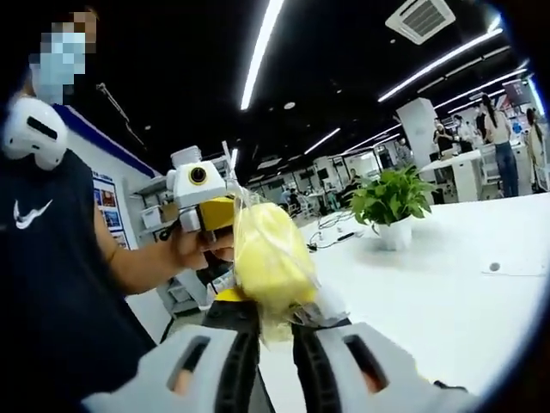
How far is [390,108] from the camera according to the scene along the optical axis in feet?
13.484

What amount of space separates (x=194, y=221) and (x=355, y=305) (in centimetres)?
48.6

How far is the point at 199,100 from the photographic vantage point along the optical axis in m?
2.168

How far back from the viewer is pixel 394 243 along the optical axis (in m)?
0.603

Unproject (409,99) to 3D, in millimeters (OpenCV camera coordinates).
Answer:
(3854, -3010, 3557)

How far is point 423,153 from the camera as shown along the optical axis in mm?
3727

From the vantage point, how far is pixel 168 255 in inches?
10.25

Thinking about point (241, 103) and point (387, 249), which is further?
point (241, 103)

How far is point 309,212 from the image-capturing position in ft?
18.359

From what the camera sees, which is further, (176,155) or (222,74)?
(176,155)

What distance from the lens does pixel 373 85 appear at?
2.843 meters

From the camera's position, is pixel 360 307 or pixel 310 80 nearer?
pixel 360 307

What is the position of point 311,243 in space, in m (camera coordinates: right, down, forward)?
(0.221, 0.262, 1.124)

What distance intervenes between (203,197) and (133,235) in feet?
8.038

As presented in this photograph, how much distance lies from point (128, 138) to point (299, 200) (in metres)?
4.877

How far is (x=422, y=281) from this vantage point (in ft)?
1.174

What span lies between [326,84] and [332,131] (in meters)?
2.280
